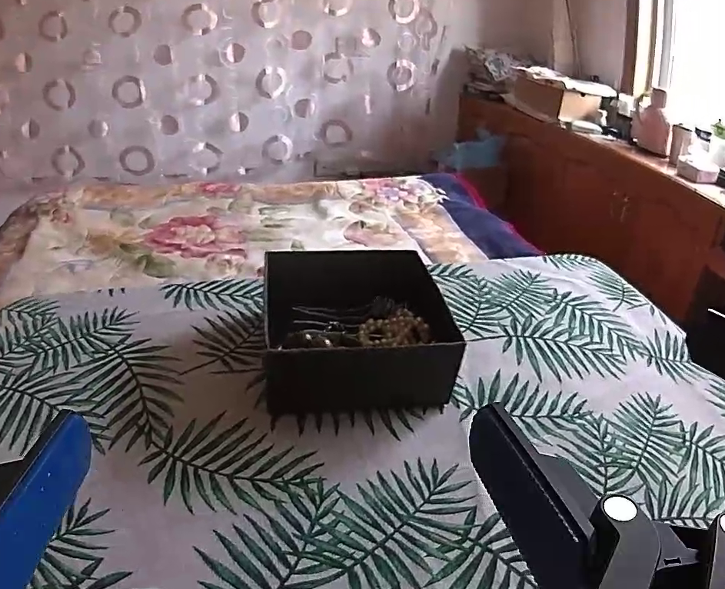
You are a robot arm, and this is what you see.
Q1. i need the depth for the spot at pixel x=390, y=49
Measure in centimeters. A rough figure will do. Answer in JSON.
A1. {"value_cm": 199}

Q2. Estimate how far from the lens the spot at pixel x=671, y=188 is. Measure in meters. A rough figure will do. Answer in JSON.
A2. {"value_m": 1.21}

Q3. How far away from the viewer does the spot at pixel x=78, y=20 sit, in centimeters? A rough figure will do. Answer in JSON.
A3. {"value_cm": 148}

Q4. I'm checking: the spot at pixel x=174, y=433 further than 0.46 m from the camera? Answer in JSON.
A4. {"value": false}

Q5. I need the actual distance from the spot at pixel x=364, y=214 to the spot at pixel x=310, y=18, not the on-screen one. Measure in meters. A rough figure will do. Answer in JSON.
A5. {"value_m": 1.11}

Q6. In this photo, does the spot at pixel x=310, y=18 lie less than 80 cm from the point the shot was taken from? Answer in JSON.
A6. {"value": false}

